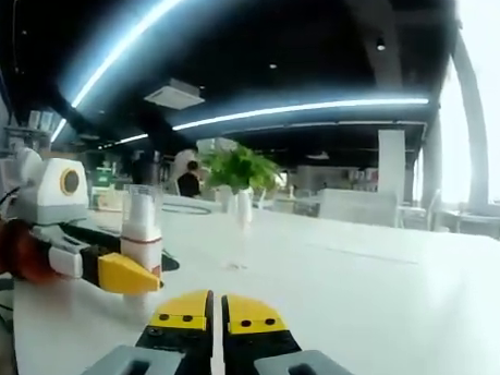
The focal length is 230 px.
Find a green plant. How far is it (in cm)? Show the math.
Pixel: (239, 169)
Opposite edges: (209, 171), (275, 165)
Apparent span = sqrt((275 - 209)^2 + (171 - 165)^2) = 66 px
Actual span: about 30.1 cm
Depth = focal length * actual span / apparent span = 230 * 30.1 / 66 = 104.9 cm
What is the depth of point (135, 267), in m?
0.152
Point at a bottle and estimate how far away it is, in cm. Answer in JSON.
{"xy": [142, 236], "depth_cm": 16.5}
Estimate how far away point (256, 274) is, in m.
0.330
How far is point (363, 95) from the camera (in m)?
3.214
